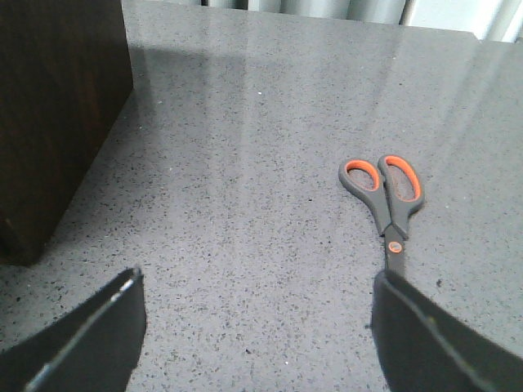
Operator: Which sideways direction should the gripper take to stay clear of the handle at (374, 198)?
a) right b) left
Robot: b
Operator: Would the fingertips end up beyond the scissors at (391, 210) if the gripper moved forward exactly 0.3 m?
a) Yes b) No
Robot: a
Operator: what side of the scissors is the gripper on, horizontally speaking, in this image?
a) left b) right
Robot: a
